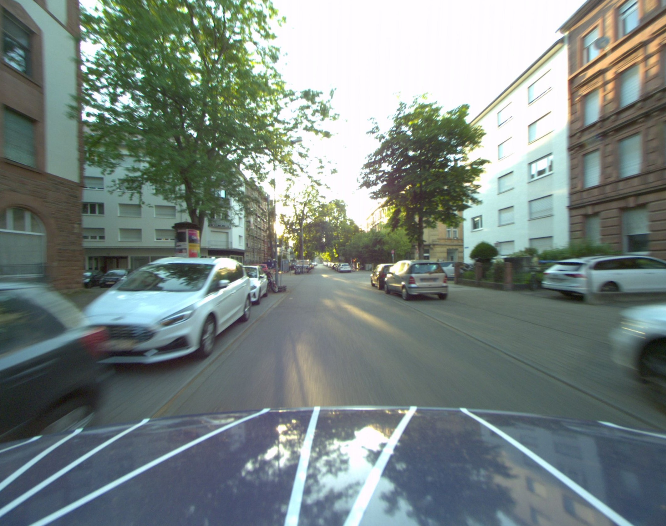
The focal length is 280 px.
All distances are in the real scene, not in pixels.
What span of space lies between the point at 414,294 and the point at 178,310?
858 centimetres

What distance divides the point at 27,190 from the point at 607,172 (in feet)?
89.6

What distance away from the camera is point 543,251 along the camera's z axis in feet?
67.7

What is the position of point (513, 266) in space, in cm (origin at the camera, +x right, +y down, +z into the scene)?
(978, 22, 1620)

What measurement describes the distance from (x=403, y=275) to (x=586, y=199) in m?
13.5

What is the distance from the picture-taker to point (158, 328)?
12.3 ft

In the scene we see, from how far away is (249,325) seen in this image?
24.7 ft

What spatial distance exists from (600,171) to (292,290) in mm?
18469

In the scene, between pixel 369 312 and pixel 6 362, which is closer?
pixel 6 362

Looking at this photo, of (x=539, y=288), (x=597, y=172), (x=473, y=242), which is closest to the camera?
(x=539, y=288)

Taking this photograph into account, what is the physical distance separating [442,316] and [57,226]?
16.2m

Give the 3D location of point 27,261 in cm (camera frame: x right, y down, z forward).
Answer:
(-1251, -6, 1088)

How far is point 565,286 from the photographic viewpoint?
1039 centimetres

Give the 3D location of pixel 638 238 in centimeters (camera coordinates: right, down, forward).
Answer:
(1525, -122, 1524)

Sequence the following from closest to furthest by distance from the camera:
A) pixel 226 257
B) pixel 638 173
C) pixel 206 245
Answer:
1. pixel 638 173
2. pixel 206 245
3. pixel 226 257

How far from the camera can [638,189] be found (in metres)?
14.5

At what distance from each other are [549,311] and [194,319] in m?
10.0

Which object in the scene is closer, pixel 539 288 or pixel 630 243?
pixel 539 288

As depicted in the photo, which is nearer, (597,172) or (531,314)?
(531,314)

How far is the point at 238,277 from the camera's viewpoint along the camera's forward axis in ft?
23.0

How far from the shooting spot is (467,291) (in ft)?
48.7

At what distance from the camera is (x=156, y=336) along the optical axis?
375 centimetres

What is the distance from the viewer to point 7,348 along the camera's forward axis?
5.48 ft
